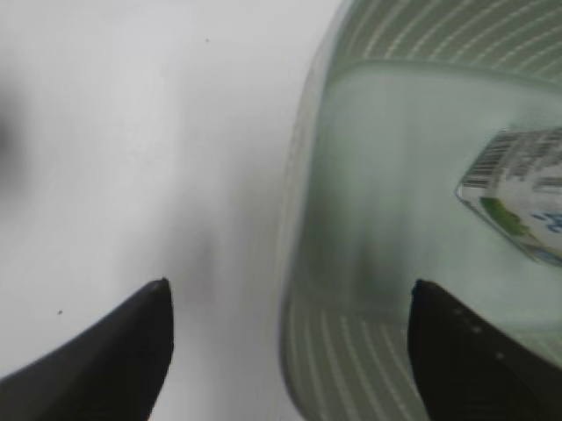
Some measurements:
Compared with the jaws, is the milk at (518,197) on the left or the right? -> right
How far does the TCP still need to travel forward to reach the level of the milk at (518,197) (centimeters)? -> 6.5
